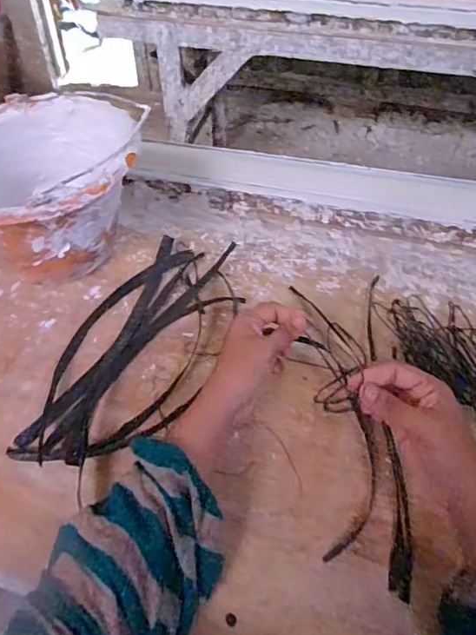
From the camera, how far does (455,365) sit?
55.0 cm

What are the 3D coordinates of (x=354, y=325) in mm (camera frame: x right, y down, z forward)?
(136, -2, 592)

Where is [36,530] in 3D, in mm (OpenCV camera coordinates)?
(-172, 168, 458)

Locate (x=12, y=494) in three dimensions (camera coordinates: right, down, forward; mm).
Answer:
(-200, 145, 468)

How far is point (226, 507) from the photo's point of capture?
463 mm

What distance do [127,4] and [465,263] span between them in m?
1.272

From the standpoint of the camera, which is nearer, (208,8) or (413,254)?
(413,254)

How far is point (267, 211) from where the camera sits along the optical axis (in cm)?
70.6

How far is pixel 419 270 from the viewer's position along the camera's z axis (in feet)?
2.113

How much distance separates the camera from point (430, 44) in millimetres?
1224

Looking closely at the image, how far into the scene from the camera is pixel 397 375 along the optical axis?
1.362ft

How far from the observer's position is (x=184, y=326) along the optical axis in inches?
22.96

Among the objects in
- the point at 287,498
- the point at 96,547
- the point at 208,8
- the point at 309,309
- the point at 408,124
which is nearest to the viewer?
the point at 96,547

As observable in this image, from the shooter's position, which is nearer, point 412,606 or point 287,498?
point 412,606

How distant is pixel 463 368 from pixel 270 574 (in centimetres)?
28.0

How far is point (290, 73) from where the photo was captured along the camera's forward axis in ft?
8.418

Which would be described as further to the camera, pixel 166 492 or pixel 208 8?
pixel 208 8

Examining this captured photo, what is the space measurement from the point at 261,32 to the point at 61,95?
3.109 feet

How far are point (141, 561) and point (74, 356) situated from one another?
234 mm

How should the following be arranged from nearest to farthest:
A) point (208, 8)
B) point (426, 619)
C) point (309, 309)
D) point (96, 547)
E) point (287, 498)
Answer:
point (96, 547) → point (426, 619) → point (287, 498) → point (309, 309) → point (208, 8)

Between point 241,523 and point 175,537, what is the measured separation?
0.076 meters

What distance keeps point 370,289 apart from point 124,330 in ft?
1.001

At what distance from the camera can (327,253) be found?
0.659 meters
